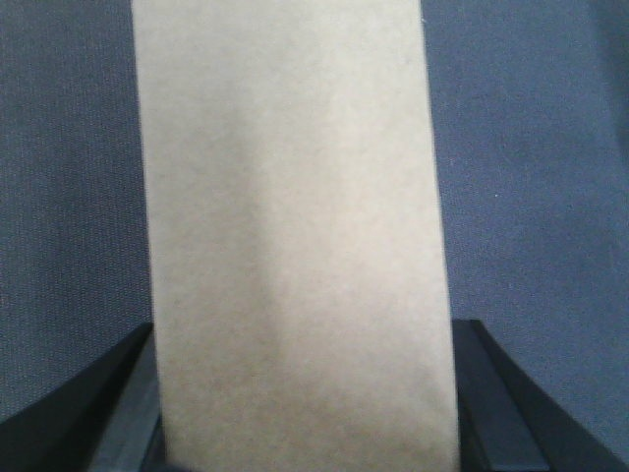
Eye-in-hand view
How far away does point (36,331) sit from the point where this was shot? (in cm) 24.8
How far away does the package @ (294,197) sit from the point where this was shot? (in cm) 8.2
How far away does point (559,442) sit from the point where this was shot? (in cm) 6.7
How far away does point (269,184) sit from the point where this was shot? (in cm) 8.2
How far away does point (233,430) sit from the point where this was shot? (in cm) 7.9
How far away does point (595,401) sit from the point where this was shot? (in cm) 27.2
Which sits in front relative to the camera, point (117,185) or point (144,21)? point (144,21)
